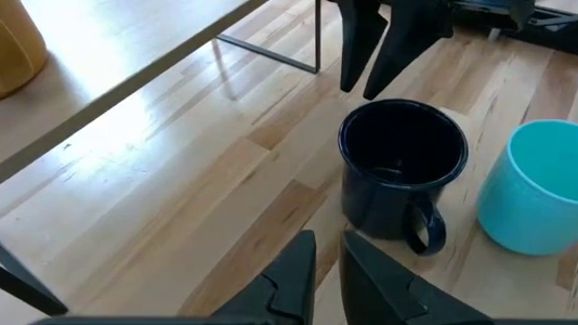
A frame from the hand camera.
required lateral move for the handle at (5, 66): Left.
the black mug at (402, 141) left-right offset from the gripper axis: Right: 9 cm.
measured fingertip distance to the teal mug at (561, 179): 30 cm.
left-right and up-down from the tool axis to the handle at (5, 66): Left: 19 cm, up: 5 cm.
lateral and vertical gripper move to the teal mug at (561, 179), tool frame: Right: 22 cm, down: 4 cm.
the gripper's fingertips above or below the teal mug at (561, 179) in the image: Below.
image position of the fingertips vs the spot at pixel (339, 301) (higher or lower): Higher.
